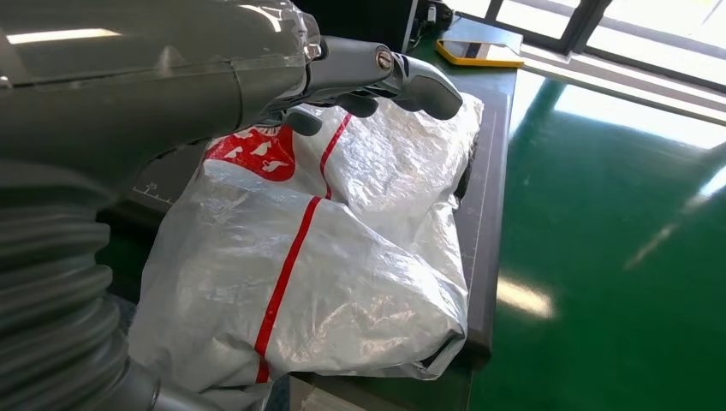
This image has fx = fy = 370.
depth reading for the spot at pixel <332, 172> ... 184 mm
